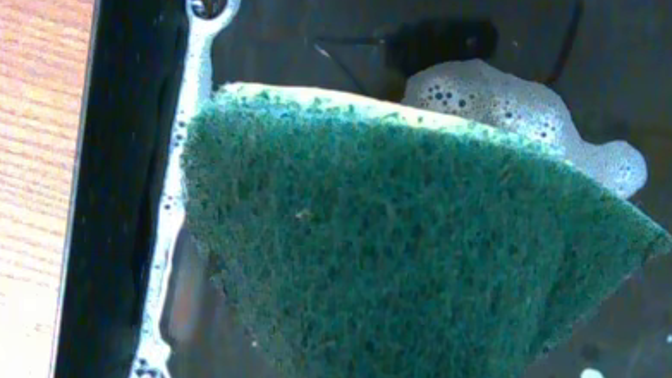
Can you measure the point at (500, 212) to the sponge @ (408, 313) (cm)? Digits only. 1.7
Can you measure the point at (397, 35) to the point at (597, 232) (cm)? Digits only. 8.9
Can you measure the point at (9, 232) to the point at (330, 318) (cm)? Digits only. 15.2
Can you measure the point at (384, 136) to the point at (272, 60) (cm)? Digits only. 9.3
Would you say the point at (272, 60) or the point at (384, 136) is farther from the camera? point at (272, 60)
which is deeper the point at (397, 35) or the point at (330, 318) point at (397, 35)
Need to know the nearer one: the point at (9, 232) or the point at (500, 212). point at (500, 212)
